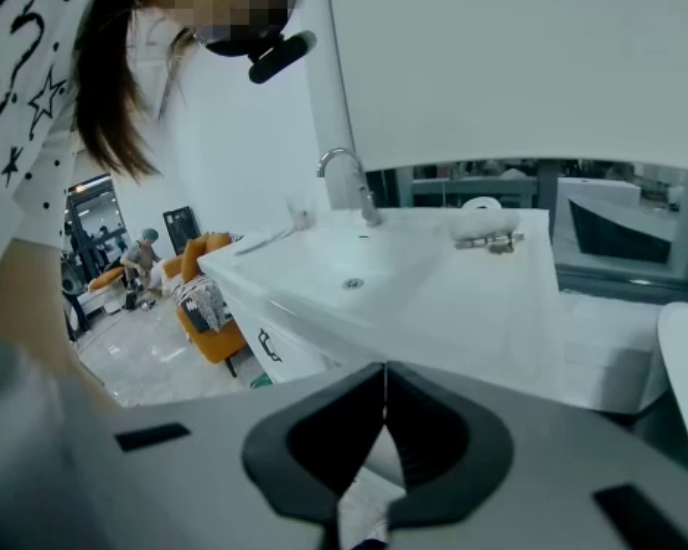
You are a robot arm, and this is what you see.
**Question:** How far apart are the tap located at x=370, y=213 and the white countertop located at x=476, y=299 in real space, point to point?
**Answer:** 17 inches

**Question:** Which is closer to where the photo was taken from, the spot at pixel x=185, y=214 or the tap located at x=370, y=213?
**Answer:** the tap located at x=370, y=213

**Question:** the white countertop located at x=476, y=299 or the spot at pixel x=481, y=352 nearer to camera
**Answer:** the spot at pixel x=481, y=352

**Question:** How far does the spot at pixel x=575, y=383 lie from the point of view of this shot?
**Answer:** 15 inches

**Question:** How far away from the viewer does the spot at pixel x=521, y=269 sit?
**Answer:** 12 inches

**Question:** How far into the scene is the spot at pixel x=581, y=338, counting from the camera?
**Answer:** 17 inches

**Question:** how far away is the spot at pixel x=442, y=163 from the camera in this shot
**Answer:** 25 inches

**Question:** camera to the spot at pixel x=426, y=91 distance pls
**Answer:** 21 inches

